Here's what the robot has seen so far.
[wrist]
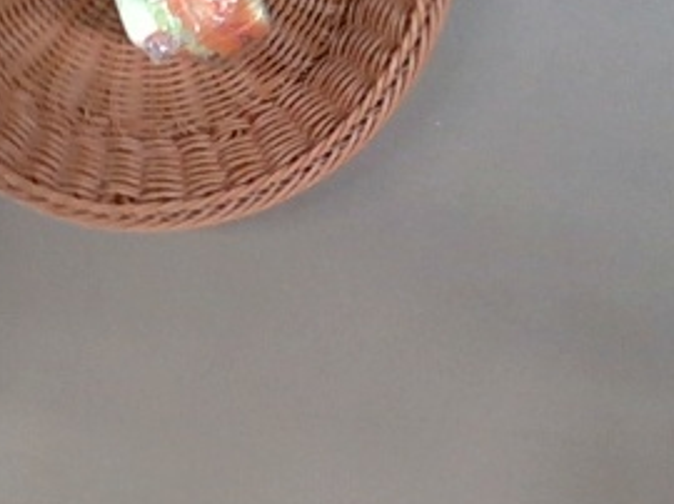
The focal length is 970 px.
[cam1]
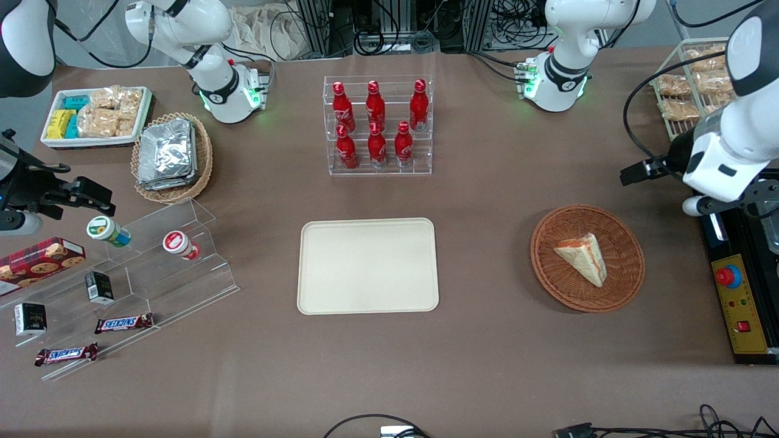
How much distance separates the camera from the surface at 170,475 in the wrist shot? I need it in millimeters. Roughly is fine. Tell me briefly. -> I'd estimate 619 mm.
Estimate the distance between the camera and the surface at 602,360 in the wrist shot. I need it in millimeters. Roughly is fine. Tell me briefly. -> I'd say 615 mm.
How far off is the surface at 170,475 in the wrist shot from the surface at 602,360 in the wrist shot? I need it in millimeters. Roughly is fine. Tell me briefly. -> roughly 274 mm
